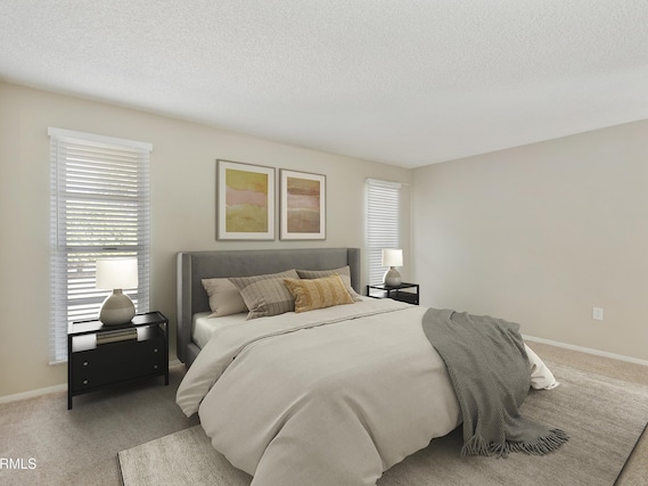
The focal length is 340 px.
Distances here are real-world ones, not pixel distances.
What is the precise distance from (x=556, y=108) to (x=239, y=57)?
2819 mm

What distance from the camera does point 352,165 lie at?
16.0ft

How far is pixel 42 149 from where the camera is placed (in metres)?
2.70

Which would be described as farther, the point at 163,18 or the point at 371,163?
the point at 371,163

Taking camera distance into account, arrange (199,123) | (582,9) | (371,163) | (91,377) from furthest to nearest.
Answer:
(371,163) → (199,123) → (91,377) → (582,9)

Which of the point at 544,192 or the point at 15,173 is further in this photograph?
the point at 544,192

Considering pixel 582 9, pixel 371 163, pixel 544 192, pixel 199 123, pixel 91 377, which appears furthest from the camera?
pixel 371 163

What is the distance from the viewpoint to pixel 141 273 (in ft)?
10.4

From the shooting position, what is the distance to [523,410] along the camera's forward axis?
8.16ft

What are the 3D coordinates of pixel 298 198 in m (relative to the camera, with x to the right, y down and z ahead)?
(-0.32, -0.56, 4.26)

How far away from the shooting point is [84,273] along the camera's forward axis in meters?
2.86

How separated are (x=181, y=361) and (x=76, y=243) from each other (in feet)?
4.54

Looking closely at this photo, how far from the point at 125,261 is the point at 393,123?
9.21 feet

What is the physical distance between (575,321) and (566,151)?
1969mm

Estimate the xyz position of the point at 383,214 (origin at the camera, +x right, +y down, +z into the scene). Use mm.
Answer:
(916, -442, 5246)

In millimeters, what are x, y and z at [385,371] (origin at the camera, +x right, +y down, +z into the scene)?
(338, 709, 1862)

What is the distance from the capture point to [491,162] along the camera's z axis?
4.65 metres

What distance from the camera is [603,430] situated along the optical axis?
2232mm

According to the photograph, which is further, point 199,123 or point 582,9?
point 199,123

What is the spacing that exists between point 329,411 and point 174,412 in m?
1.49

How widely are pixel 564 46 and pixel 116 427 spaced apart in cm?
379

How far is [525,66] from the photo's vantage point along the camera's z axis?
92.6 inches

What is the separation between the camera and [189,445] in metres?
2.05
